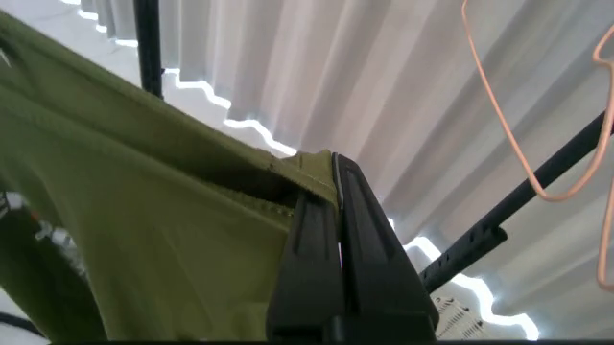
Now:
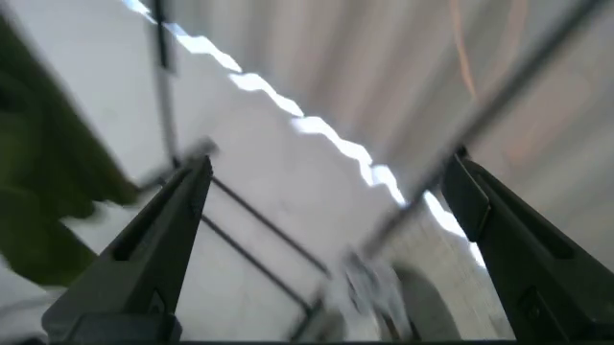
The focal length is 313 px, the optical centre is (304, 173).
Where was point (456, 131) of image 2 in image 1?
[461, 186]
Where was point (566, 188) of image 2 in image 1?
[581, 249]
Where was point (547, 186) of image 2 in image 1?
[560, 246]
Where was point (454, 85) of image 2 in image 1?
[458, 140]
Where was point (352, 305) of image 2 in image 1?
out of view
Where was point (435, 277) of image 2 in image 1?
out of view
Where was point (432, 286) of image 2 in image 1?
out of view
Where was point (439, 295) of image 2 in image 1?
out of view
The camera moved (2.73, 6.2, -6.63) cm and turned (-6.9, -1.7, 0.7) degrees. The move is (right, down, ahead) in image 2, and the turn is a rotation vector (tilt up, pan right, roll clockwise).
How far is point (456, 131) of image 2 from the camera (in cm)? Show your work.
Match in image 1: (461, 186)
Lens distortion: small
Without the rotation = (461, 186) rotated by (6.9, 1.7, -0.7) degrees = (473, 146)
Parallax in x = 473 − 456 = 17 px
Pixels from centre = 473 − 304 = 169 px
Depth = (focal length × move right − pixels from centre × move ahead) ÷ parallax = (313 × 2.73 − 169 × (-6.63)) ÷ 17 = (854.49 − (-1120.47)) ÷ 17 = 1974.96 ÷ 17 = 116.2 cm
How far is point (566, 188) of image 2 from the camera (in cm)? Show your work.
Match in image 1: (581, 249)
Lens distortion: small
Without the rotation = (581, 249) rotated by (6.9, 1.7, -0.7) degrees = (593, 208)
Parallax in x = 593 − 566 = 27 px
Pixels from centre = 593 − 304 = 289 px
Depth = (focal length × move right − pixels from centre × move ahead) ÷ parallax = (313 × 2.73 − 289 × (-6.63)) ÷ 27 = (854.49 − (-1916.07)) ÷ 27 = 2770.56 ÷ 27 = 102.6 cm
